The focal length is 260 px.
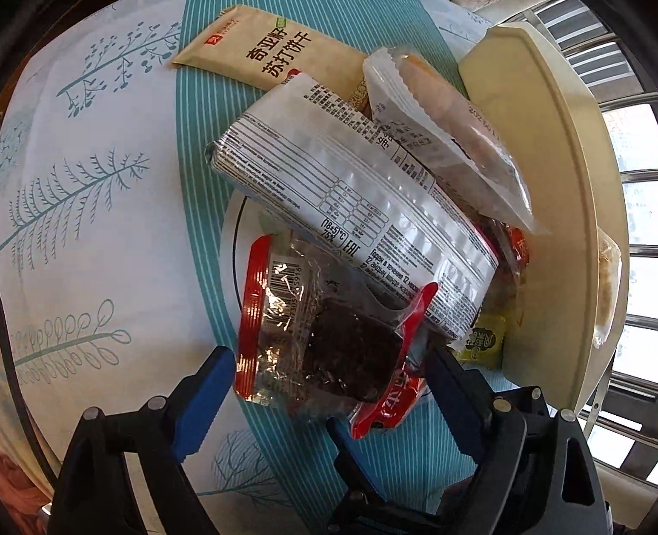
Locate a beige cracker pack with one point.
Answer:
(265, 46)

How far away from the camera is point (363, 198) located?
10.0 centimetres

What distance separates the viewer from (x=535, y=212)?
0.14m

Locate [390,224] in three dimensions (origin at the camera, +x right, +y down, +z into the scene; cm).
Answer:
(2.5, -1.7, 10.3)

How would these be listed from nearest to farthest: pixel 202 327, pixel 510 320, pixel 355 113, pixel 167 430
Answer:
1. pixel 167 430
2. pixel 355 113
3. pixel 202 327
4. pixel 510 320

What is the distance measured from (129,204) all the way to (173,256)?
0.134 feet

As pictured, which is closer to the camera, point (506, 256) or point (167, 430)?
point (167, 430)

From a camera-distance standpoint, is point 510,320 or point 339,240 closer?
point 339,240

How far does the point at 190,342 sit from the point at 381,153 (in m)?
0.13

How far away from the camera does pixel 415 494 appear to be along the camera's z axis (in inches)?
6.74

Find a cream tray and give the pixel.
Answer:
(563, 161)

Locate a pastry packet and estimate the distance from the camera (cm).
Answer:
[452, 131], 8.3 cm

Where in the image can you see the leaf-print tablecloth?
(95, 182)

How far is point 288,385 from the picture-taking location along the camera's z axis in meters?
0.12

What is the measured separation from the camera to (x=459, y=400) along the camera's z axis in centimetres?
7.3

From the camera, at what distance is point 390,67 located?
70 mm

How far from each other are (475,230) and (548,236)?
0.08 meters

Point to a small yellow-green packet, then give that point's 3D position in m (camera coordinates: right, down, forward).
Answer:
[482,340], at (0.109, 0.050, 0.157)

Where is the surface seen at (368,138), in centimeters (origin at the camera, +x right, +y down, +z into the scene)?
(1.6, -5.3, 9.9)

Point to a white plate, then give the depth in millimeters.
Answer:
(230,246), 124 millimeters

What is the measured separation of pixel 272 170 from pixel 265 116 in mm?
24

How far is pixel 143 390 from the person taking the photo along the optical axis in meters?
0.11

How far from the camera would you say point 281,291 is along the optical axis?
0.411 feet
